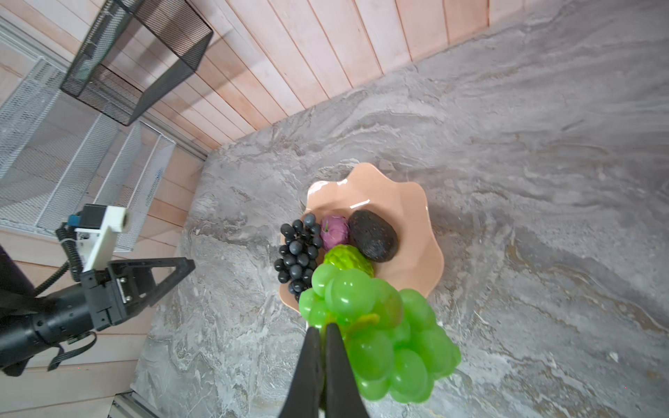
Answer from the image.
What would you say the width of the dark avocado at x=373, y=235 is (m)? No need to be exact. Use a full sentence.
The dark avocado at x=373, y=235 has a width of 0.05 m.
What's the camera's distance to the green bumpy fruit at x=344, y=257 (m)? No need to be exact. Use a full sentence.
The scene depth at the green bumpy fruit at x=344, y=257 is 0.32 m.
